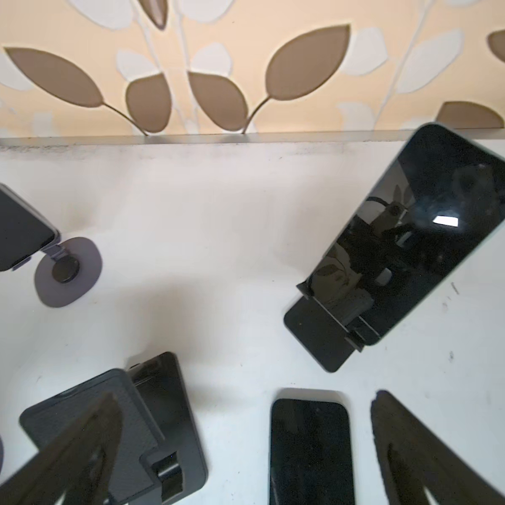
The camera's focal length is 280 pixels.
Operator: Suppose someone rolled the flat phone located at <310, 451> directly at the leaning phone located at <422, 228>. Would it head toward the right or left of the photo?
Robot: right
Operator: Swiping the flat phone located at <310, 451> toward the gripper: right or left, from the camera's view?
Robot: left
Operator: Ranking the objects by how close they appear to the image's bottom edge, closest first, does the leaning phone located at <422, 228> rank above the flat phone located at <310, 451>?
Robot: no
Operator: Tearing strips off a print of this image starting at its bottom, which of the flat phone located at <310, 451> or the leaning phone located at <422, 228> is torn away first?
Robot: the flat phone
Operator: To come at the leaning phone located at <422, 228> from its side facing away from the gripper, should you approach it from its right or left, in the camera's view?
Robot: right
